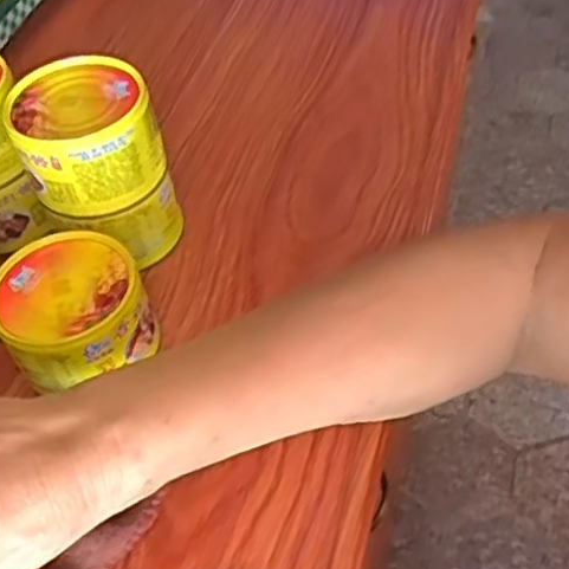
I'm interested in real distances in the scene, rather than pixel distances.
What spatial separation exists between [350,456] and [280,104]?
285 millimetres

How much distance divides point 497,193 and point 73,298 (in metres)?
1.414

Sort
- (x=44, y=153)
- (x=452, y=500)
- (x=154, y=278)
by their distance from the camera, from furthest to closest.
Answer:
(x=452, y=500), (x=154, y=278), (x=44, y=153)

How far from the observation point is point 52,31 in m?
0.612

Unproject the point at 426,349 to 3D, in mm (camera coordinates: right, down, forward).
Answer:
(64, 29, 328)

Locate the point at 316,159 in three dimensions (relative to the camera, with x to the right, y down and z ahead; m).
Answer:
(0.021, -0.081, 0.475)

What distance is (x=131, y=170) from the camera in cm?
37.7

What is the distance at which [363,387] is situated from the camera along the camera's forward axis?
0.316 m

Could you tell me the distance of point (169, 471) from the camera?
0.270 meters

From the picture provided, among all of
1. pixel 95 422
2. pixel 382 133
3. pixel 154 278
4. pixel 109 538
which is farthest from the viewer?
pixel 382 133

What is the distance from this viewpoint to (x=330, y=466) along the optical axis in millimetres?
334

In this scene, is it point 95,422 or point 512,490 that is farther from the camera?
point 512,490

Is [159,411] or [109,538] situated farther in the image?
[109,538]

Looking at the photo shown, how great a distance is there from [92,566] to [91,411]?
75mm

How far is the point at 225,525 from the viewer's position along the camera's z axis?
1.044ft

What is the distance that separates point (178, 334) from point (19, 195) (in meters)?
0.125

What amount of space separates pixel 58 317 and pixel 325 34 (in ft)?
1.143

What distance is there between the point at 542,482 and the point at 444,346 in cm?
96.5

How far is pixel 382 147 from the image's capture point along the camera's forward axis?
47.6cm

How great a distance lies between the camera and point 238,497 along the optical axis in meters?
0.327

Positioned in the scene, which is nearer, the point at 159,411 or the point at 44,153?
the point at 159,411

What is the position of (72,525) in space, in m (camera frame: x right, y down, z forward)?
(-0.074, 0.084, 0.252)

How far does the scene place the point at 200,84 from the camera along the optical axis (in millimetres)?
553
